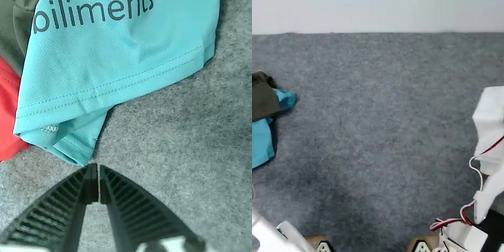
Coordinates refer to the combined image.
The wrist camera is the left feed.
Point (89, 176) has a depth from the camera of 121 mm.
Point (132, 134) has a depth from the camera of 221 mm.
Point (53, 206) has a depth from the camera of 98 mm.
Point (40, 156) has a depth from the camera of 245 mm.
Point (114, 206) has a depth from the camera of 101 mm.
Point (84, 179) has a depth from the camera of 118 mm.
